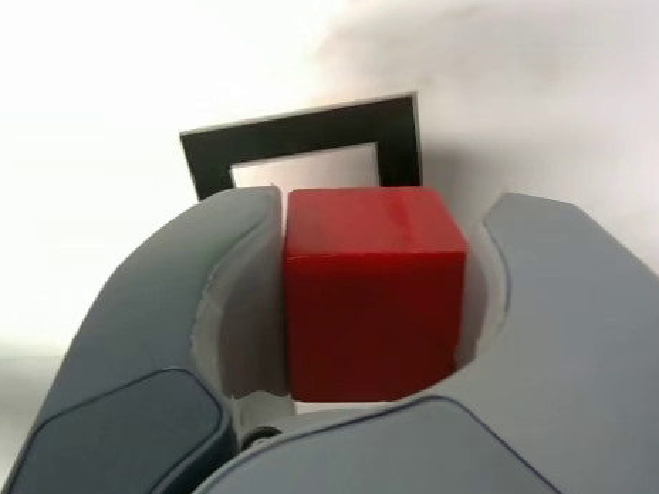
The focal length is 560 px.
how far the spot at pixel (x=304, y=142) from the red cube at (x=374, y=290)
(A) 216 millimeters (B) 75 millimeters (C) 45 millimeters (D) 128 millimeters

D

Range to the spot at pixel (x=591, y=4)?
(A) 294 millimeters (B) 203 millimeters

B

need distance the spot at pixel (x=53, y=470) to the spot at pixel (x=34, y=101)
(A) 201 millimeters (B) 413 millimeters

A

Depth to the red cube at (x=374, y=290), please.
(A) 115 millimeters (B) 52 millimeters

A

Estimate the camera's range to the spot at pixel (x=304, y=142).
(A) 106 millimeters (B) 230 millimeters

B

Looking at this photo, what's the depth of the spot at pixel (x=34, y=101)?
(A) 219 millimeters (B) 362 millimeters

A

